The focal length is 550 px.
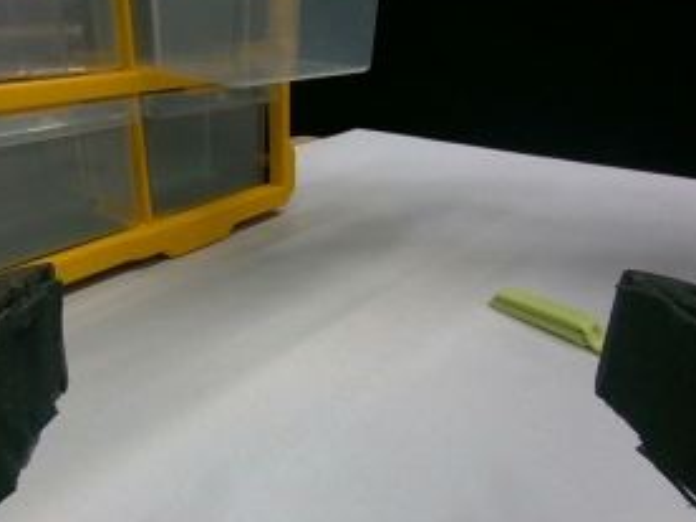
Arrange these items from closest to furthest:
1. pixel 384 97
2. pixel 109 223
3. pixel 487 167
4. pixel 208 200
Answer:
pixel 109 223, pixel 208 200, pixel 487 167, pixel 384 97

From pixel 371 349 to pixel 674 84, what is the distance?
0.50m

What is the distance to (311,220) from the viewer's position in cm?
43.6

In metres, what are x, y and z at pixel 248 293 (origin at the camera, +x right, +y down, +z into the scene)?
(-0.059, 0.019, 0.320)

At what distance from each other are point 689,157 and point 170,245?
53.8 cm

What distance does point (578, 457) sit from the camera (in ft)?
0.71

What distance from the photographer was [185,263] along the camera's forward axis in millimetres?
354

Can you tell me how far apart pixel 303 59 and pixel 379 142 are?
0.40 m

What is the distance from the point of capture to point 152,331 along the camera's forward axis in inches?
10.86

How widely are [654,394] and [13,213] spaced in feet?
0.97

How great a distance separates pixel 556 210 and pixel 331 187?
192 millimetres

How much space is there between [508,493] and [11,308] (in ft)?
0.58

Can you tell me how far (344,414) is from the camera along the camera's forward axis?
0.749 ft

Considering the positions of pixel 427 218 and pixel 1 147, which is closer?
pixel 1 147

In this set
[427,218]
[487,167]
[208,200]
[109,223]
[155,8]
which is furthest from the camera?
[487,167]

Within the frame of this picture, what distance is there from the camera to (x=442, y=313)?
309 mm

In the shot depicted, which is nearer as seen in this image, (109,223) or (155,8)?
(155,8)

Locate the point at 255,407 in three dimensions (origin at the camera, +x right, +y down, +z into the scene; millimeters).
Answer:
(-39, 62, 228)

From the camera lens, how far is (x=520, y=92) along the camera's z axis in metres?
0.68

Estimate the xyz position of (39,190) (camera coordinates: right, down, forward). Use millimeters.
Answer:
(-170, -39, 283)

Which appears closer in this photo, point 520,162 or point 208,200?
point 208,200

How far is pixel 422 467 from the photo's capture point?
0.20 m

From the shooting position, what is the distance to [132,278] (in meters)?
0.33
